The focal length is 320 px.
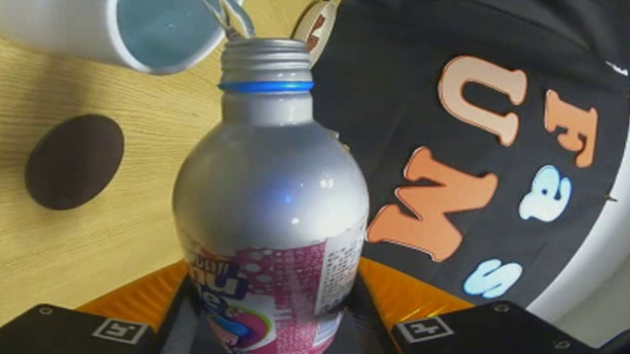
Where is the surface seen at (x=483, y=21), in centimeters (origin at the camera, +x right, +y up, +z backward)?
(54.8, 51.3, -76.3)

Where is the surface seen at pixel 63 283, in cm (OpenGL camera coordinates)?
(-24.2, -13.7, -22.9)

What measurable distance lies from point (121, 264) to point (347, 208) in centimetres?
36.2

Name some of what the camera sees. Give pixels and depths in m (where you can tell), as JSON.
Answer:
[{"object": "thin clear stream", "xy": [227, 17]}, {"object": "bottle", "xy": [271, 203], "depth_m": 0.084}]

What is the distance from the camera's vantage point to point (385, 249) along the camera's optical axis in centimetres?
87.3

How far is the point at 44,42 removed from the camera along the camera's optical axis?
8.2cm

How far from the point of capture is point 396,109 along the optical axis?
2.687ft

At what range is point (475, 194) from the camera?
841 millimetres

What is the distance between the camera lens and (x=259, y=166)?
8.5cm

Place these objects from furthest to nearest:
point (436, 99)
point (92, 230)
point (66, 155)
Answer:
point (436, 99)
point (92, 230)
point (66, 155)

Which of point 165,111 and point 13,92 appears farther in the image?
point 165,111

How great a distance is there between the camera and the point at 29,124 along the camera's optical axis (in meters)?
0.13

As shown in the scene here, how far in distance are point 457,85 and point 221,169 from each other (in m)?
0.89

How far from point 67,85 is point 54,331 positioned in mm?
175

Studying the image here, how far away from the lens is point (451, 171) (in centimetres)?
83.7

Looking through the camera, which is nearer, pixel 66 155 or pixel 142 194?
pixel 66 155

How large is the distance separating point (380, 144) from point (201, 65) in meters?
0.61

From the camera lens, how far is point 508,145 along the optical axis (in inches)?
32.10
